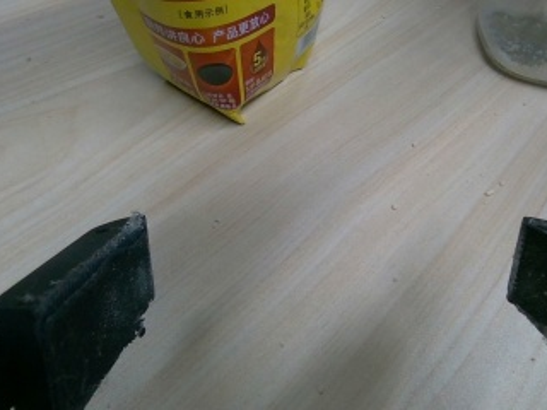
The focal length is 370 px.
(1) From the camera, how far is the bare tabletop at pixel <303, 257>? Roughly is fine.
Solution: Approximately 13 centimeters.
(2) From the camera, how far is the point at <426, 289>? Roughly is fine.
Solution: Approximately 13 centimeters.
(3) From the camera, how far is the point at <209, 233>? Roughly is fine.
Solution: Approximately 14 centimeters.
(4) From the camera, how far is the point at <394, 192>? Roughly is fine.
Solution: Approximately 15 centimeters.
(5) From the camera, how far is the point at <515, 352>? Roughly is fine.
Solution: Approximately 12 centimeters.
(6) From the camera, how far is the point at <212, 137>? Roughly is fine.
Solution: Approximately 16 centimeters.
